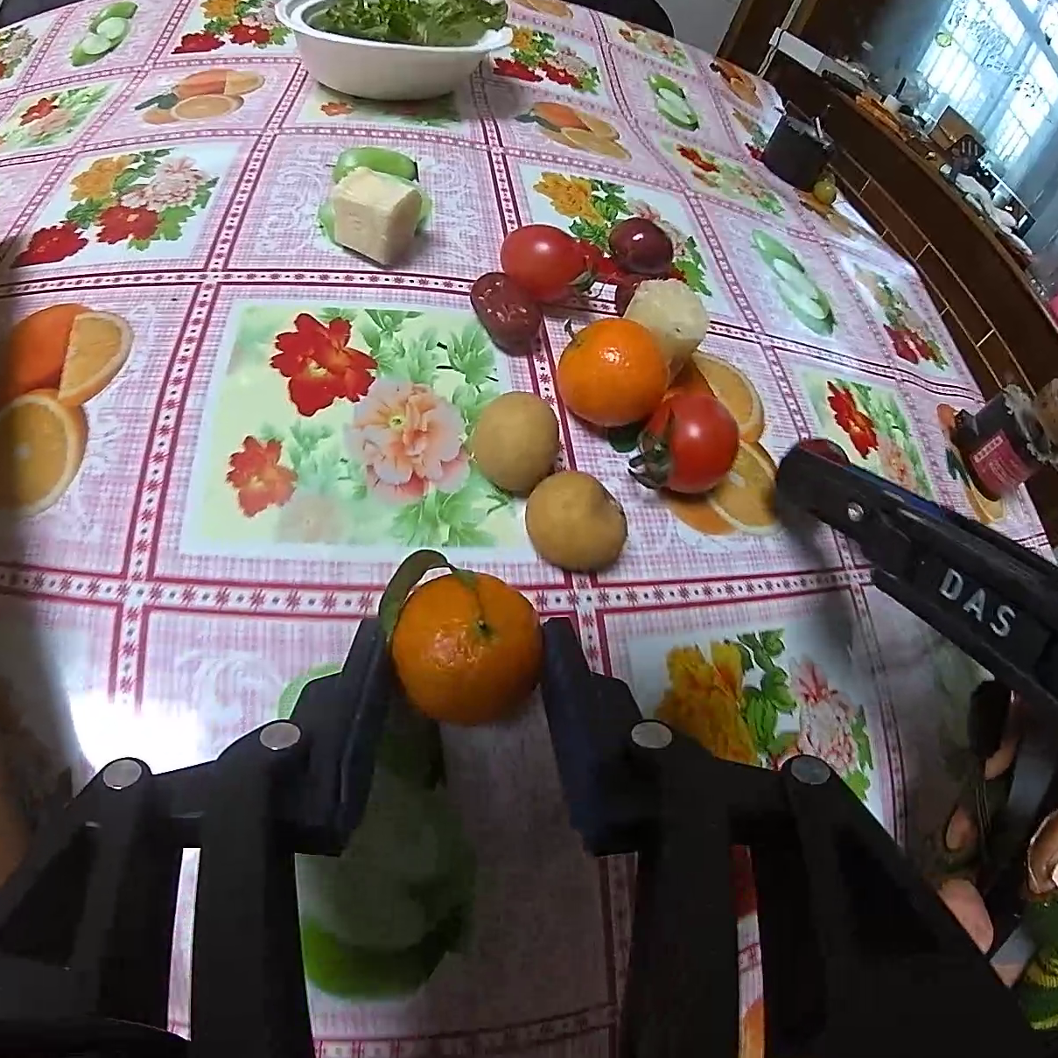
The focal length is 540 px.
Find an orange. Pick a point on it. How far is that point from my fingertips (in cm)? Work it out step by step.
Where the fingertips would meet: pixel (462, 634), depth ≈ 13.1 cm
Orange: pixel (464, 641), depth ≈ 10.3 cm
Ahead = object depth − fingertip depth = 10.3 − 13.1 = -2.8 cm
Right of the fingertips ≈ 0.0 cm
Down from the fingertips ≈ -0.6 cm
Straight-line distance = √(ahead² + right² + down²) = √((-2.8)² + 0.0² + (-0.6)²) = 2.9 cm
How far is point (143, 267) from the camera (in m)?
0.173
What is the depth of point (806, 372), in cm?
22.5
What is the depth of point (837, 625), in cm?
16.0
